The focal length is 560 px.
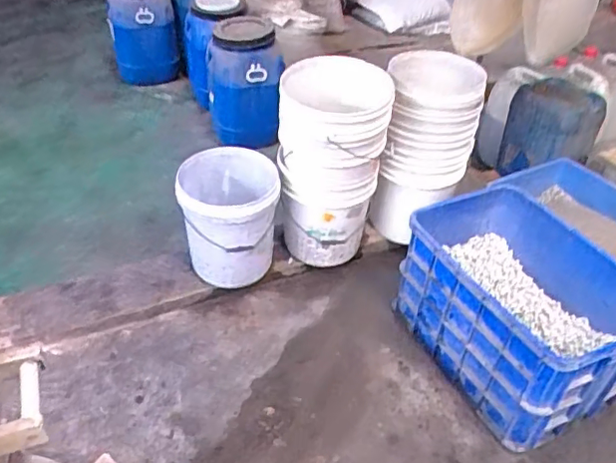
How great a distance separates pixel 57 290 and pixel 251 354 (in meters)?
0.644

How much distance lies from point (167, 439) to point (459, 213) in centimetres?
108.7

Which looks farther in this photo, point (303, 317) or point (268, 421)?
point (303, 317)

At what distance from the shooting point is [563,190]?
2123mm

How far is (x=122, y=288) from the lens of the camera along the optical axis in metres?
1.772

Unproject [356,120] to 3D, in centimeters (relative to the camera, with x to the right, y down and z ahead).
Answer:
(13.2, -30.3, 151.3)

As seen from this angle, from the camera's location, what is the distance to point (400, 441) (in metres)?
1.472

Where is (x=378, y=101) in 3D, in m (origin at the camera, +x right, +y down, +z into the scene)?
(0.210, -0.389, 1.659)

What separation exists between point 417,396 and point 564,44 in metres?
1.280

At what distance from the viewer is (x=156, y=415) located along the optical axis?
149.3cm

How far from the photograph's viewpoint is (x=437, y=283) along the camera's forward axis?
5.253ft

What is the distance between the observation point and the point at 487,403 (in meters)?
1.504

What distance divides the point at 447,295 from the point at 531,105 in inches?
42.17

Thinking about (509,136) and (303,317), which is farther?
(509,136)

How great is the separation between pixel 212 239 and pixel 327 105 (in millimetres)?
584

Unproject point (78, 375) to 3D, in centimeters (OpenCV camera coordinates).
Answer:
(-64.4, 40.4, 155.7)

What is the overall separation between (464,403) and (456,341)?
17.4cm

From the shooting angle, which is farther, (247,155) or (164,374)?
(247,155)

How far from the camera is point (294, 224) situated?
179.6cm

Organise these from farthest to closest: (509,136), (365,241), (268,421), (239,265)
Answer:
1. (509,136)
2. (365,241)
3. (239,265)
4. (268,421)

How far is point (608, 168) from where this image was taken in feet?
7.030

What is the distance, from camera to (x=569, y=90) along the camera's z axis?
2251 millimetres

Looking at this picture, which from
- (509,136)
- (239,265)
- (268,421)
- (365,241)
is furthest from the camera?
(509,136)
